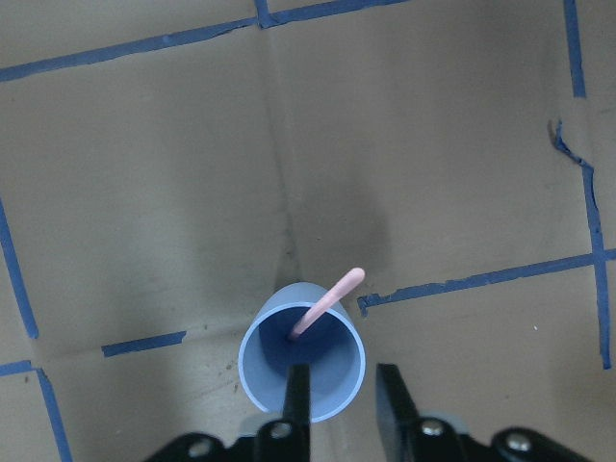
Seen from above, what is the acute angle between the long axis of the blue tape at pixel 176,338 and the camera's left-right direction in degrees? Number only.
12
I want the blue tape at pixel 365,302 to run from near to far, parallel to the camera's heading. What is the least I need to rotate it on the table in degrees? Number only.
77
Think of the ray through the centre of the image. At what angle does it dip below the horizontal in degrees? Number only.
83
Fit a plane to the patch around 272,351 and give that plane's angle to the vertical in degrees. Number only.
5
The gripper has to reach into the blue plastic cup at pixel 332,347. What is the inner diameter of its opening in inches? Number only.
2.9
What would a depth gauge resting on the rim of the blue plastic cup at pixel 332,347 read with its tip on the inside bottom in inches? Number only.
4.0
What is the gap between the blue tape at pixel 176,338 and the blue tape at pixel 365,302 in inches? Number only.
5.8
